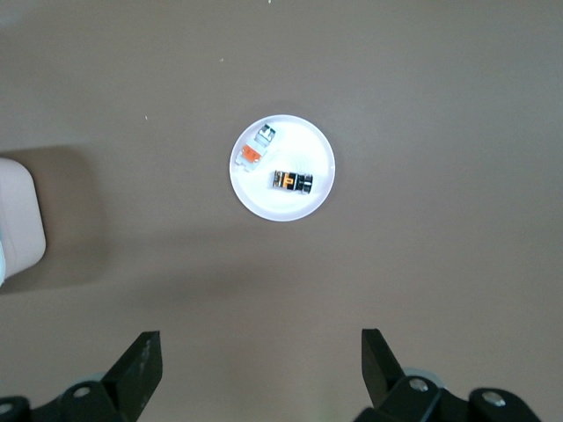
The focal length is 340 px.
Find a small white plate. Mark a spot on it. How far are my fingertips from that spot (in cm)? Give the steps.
Where the fingertips would meet: at (261, 336), depth ≈ 16.4 cm
Small white plate: at (300, 149), depth ≈ 60.5 cm
Ahead = object depth - fingertip depth = 60.5 - 16.4 = 44.1 cm
Right of the fingertips ≈ 4.1 cm
Down from the fingertips ≈ -17.1 cm
Total distance = √(ahead² + right² + down²) = √(44.1² + 4.1² + (-17.1)²) = 47.5 cm
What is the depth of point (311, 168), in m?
0.61
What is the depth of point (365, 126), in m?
0.60
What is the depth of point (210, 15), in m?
0.58
